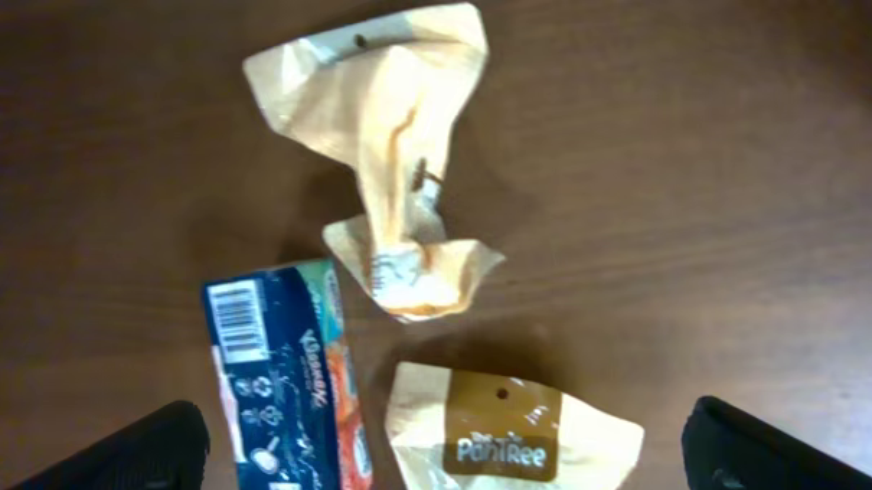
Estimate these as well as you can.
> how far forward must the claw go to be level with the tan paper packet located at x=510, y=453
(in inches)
5.1
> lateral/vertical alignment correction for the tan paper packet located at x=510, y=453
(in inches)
right by 1.2 and down by 6.0
